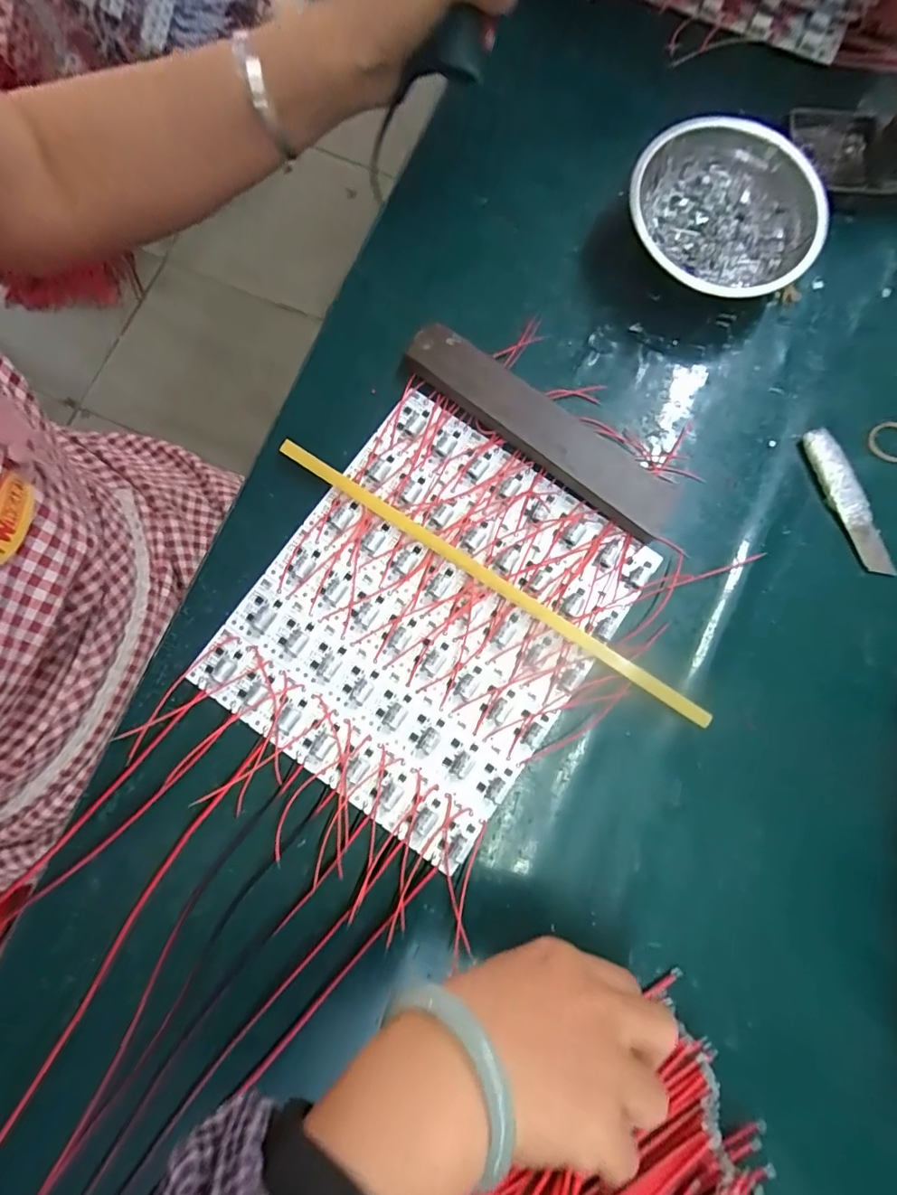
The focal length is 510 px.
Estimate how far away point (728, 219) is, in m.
0.324
